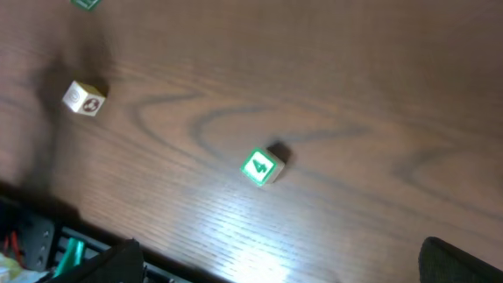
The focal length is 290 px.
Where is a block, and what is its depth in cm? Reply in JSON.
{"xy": [83, 99], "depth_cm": 35.4}
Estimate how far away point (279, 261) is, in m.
0.304
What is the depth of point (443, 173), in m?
0.265
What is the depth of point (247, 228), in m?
0.316
